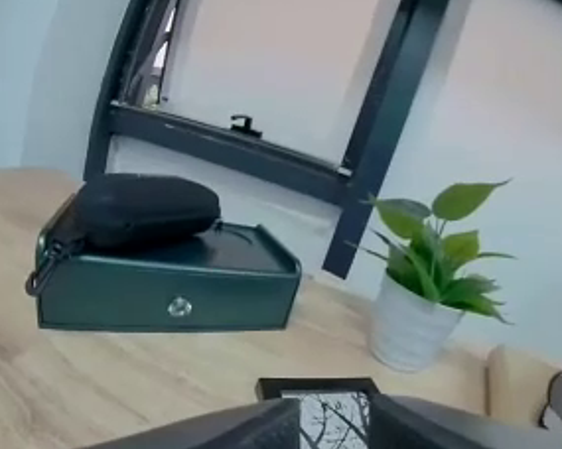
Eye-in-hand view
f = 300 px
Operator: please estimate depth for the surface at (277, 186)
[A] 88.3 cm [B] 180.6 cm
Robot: A
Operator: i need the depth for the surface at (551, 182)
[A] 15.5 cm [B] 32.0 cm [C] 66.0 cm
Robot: C
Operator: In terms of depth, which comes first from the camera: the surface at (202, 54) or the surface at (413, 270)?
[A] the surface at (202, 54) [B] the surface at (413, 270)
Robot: B
